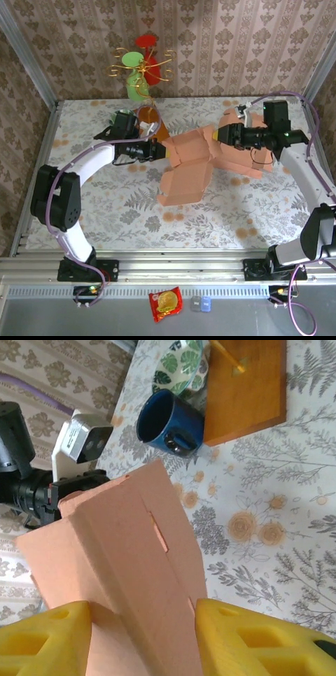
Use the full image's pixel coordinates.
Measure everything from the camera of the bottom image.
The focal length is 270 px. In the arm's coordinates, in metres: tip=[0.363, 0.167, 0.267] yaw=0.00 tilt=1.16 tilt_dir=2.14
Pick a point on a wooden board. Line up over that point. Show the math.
Wooden board: at (246, 382)
Going straight down, the gripper lands at: (143, 612)
Gap right in the picture ≈ -0.036 m (measured in the arm's xy plane; from this camera angle, the point appears right of the landing spot)
Gap up in the picture ≈ 0.316 m
Picture right, in the arm's axes = (cos(yaw), sin(yaw)) = (cos(0.00), sin(0.00)) = (1.000, 0.000)
Picture up, in the arm's axes = (-sin(yaw), cos(yaw)) = (0.000, 1.000)
Move = gap right × picture right + gap up × picture up = -0.036 × (1.000, 0.000) + 0.316 × (0.000, 1.000) = (-0.036, 0.316) m
New position = tip + move = (0.363, 0.167) + (-0.036, 0.316) = (0.327, 0.483) m
Distance to move = √((-0.036)² + 0.316²) = 0.318 m
Already lined up (within 0.02 m)? 0.318 ≥ 0.02, so no
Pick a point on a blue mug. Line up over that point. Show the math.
Blue mug: at (172, 423)
Going straight down, the gripper lands at: (143, 612)
Gap right in the picture ≈ -0.129 m (measured in the arm's xy plane; from this camera angle, the point appears right of the landing spot)
Gap up in the picture ≈ 0.273 m
Picture right, in the arm's axes = (cos(yaw), sin(yaw)) = (cos(0.00), sin(0.00)) = (1.000, 0.000)
Picture up, in the arm's axes = (-sin(yaw), cos(yaw)) = (0.000, 1.000)
Move = gap right × picture right + gap up × picture up = -0.129 × (1.000, 0.000) + 0.273 × (0.000, 1.000) = (-0.129, 0.273) m
New position = tip + move = (0.363, 0.167) + (-0.129, 0.273) = (0.234, 0.440) m
Distance to move = √((-0.129)² + 0.273²) = 0.302 m
Already lined up (within 0.02 m)? 0.302 ≥ 0.02, so no
